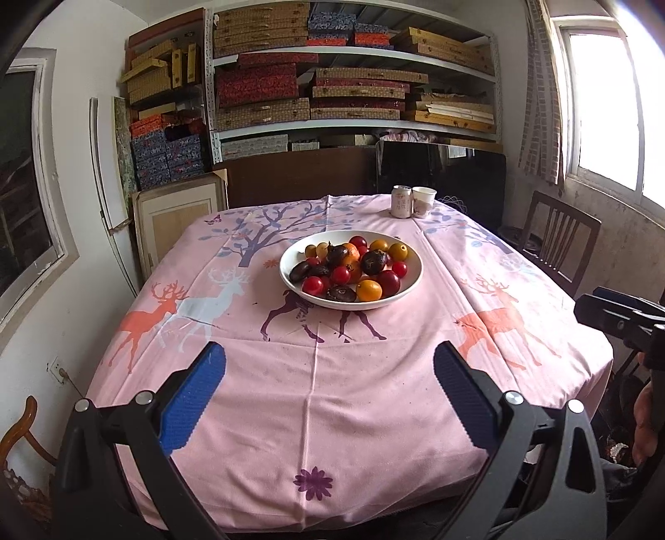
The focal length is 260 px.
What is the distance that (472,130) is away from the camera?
4.400 ft

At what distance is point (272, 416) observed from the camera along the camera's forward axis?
0.239 metres

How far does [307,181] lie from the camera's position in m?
1.402

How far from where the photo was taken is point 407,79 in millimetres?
1224

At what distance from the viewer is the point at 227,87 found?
101.1 centimetres

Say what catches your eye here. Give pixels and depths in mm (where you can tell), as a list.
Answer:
- wooden chair [557, 245]
- drink can [401, 201]: 712 mm
- paper cup [423, 201]: 701 mm
- white plate [412, 286]: 383 mm

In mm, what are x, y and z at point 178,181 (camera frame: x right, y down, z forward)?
(-931, -569, 1308)

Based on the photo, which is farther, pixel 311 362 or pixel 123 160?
pixel 123 160

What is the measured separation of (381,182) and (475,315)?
117.9 centimetres

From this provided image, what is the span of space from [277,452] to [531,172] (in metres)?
1.841

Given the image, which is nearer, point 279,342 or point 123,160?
point 279,342

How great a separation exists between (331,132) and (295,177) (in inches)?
15.46

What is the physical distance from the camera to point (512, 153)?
131.3cm

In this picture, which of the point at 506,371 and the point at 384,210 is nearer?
the point at 506,371

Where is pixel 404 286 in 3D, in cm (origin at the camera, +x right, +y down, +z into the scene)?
(12.9, 2.1, 42.6)

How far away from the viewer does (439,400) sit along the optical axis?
241 mm

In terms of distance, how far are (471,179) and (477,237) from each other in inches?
43.51

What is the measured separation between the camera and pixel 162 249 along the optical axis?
4.432ft
